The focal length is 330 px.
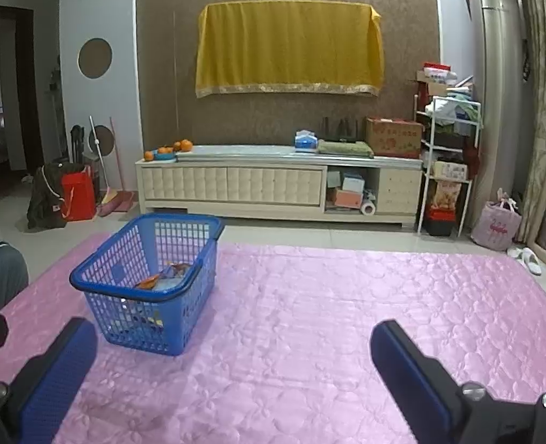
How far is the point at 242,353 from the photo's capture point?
0.445m

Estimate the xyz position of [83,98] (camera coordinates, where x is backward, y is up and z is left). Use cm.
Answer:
(-199.6, 91.9, 136.4)

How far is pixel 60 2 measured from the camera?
1.691m

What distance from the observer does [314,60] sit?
1819 mm

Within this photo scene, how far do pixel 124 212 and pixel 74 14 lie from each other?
5.181 ft

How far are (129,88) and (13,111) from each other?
2.199 meters

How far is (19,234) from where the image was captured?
1734mm

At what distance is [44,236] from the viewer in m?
1.720

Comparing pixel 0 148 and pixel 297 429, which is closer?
pixel 297 429

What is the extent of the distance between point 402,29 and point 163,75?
1614 mm

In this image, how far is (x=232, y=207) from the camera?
1921 millimetres

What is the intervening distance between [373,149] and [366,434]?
169.6cm

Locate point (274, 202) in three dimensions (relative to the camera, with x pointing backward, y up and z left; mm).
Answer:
(-1900, 113, -8)

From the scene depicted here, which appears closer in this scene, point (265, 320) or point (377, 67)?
point (265, 320)

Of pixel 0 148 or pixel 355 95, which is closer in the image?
pixel 355 95

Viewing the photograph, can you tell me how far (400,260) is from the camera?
702mm

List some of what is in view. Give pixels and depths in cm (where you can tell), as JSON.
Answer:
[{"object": "blue plastic basket", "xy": [146, 291]}, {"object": "pink quilted table", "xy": [339, 344], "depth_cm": 46.6}]

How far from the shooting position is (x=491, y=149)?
160.7 cm
